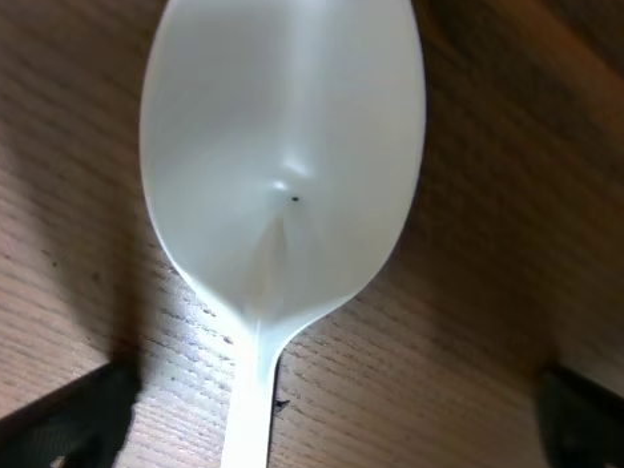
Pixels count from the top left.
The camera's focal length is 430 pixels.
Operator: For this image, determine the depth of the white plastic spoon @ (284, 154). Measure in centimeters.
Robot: 6.9
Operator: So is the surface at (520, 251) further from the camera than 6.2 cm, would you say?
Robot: yes
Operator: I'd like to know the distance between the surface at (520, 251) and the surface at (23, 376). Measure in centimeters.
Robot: 11.1
